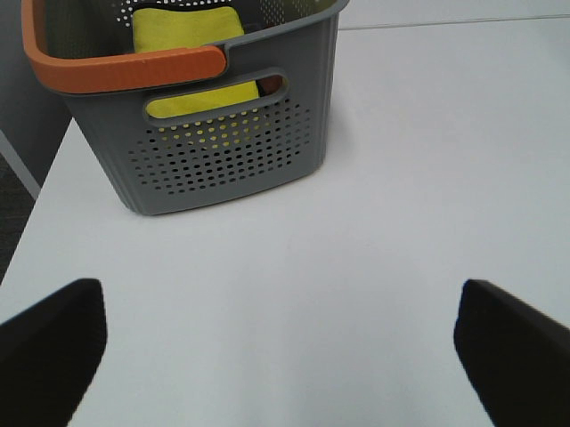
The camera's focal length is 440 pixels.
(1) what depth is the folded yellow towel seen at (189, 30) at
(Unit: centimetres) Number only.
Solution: 57.6
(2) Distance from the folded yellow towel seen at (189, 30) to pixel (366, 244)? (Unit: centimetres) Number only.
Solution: 36.4
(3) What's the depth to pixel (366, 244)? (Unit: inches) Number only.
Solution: 16.7
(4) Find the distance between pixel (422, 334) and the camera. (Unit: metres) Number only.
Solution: 0.363
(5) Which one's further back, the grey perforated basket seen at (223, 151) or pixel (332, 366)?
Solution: grey perforated basket seen at (223, 151)
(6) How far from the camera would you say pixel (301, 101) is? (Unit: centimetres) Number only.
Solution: 39.3
